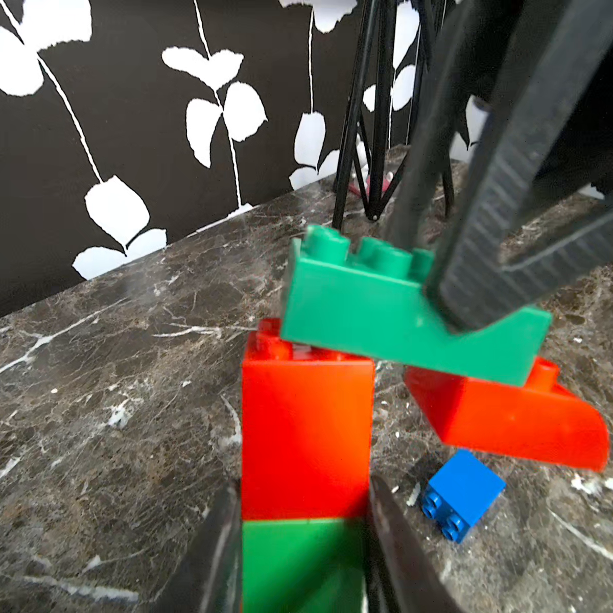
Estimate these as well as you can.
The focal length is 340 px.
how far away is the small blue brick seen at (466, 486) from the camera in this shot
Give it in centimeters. 22.3 cm
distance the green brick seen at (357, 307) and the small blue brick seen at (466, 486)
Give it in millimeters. 208 mm
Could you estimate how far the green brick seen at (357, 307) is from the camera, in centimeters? 7.8 cm
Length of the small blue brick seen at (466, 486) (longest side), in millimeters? 48 mm
